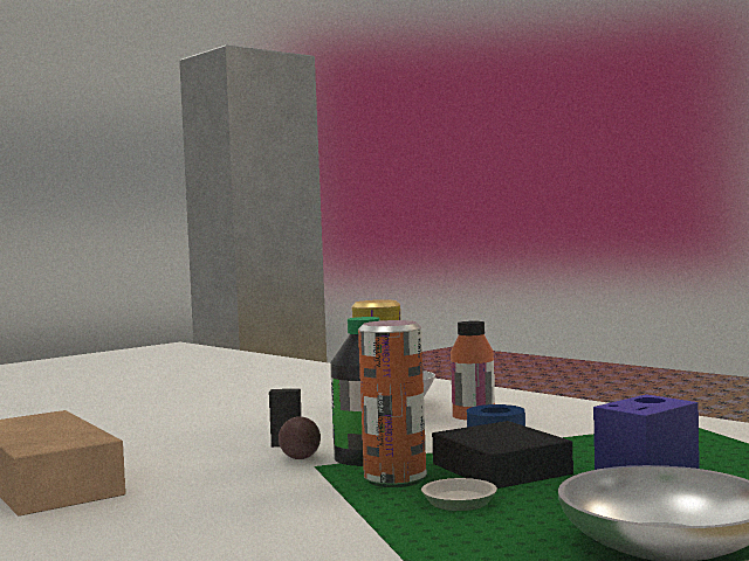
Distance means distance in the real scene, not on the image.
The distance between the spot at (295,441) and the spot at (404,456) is 5.2 inches.
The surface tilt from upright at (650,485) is 34 deg.
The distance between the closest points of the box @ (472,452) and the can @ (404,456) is 1.0 inches.
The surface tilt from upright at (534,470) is 0 deg.
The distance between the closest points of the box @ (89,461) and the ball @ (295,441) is 5.9 inches.
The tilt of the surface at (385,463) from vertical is 0 deg.
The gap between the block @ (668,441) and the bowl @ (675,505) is 1.5 inches.
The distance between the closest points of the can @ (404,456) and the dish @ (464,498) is 1.0 inches.
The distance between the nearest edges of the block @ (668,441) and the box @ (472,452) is 1.2 inches.
